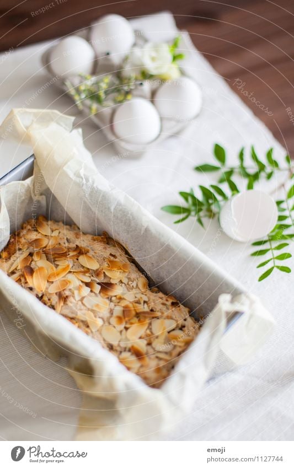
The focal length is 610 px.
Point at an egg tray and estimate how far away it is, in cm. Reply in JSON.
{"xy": [110, 111], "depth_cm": 52.2}
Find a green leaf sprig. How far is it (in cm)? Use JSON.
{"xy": [230, 185], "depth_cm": 50.1}
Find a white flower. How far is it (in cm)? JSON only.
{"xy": [156, 58], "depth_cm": 54.2}
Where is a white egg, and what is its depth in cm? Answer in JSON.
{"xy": [249, 215], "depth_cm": 48.8}
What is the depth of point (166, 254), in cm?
43.1
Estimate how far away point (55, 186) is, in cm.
45.1
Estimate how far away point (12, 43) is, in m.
0.612
